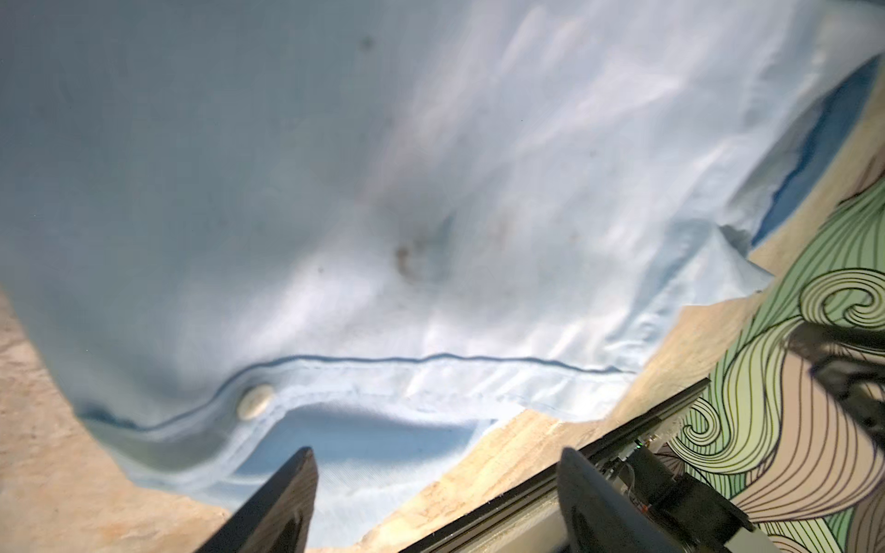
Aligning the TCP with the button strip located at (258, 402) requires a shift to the left.
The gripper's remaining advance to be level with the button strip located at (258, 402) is fourteen millimetres.
